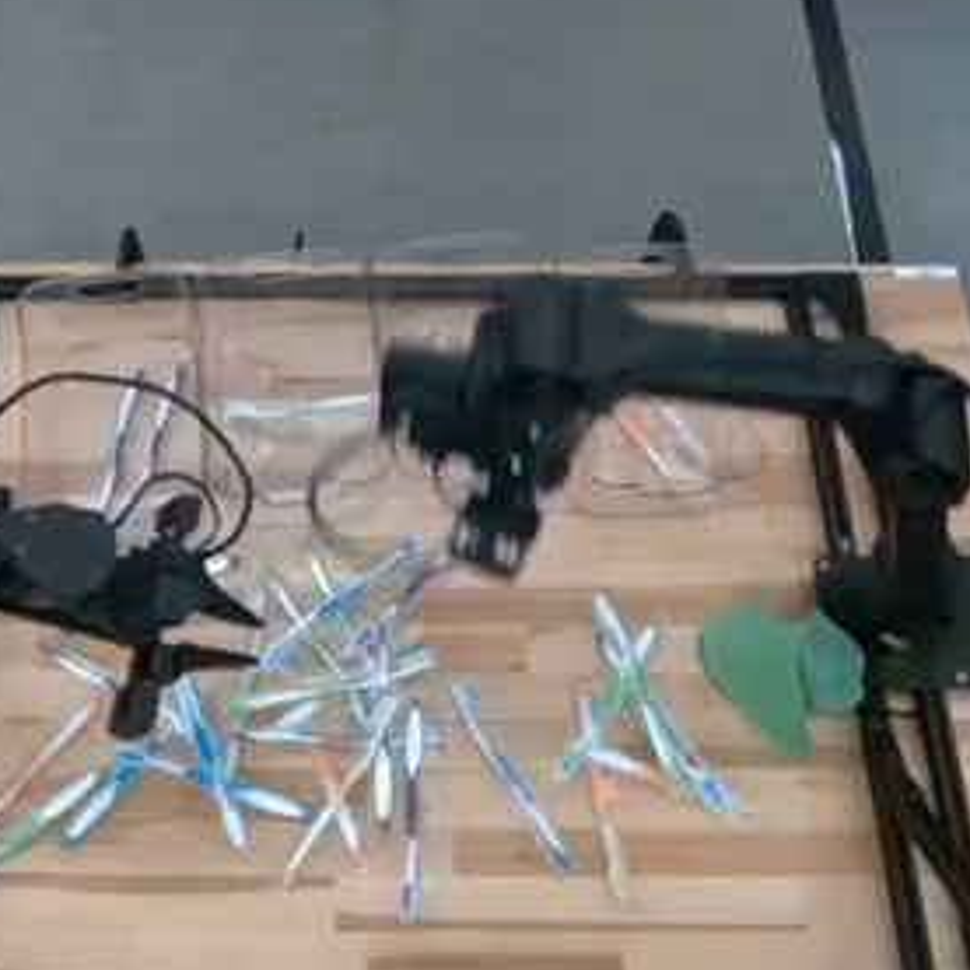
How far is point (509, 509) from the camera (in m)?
0.802
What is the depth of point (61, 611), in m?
0.780
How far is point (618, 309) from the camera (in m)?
0.662
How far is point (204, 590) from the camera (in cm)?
83.1
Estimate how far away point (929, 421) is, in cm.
69.0
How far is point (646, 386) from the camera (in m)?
0.666
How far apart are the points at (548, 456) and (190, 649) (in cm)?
29.3
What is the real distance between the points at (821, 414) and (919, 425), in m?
0.075
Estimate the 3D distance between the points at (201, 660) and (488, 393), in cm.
30.5
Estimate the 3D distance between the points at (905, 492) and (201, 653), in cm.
49.2
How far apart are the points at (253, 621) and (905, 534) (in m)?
0.484
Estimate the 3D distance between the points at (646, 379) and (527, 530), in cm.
17.2
